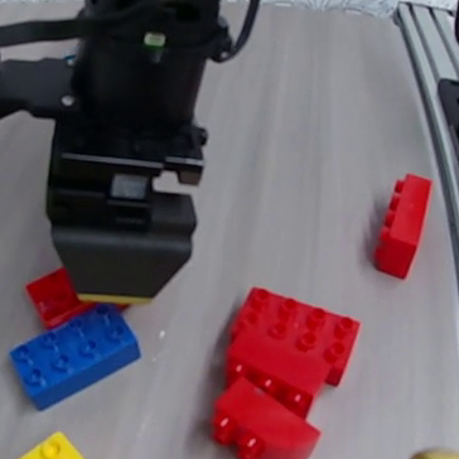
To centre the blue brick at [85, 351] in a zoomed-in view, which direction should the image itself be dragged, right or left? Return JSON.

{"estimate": "right"}

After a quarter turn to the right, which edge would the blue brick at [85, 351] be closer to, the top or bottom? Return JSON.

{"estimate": "top"}

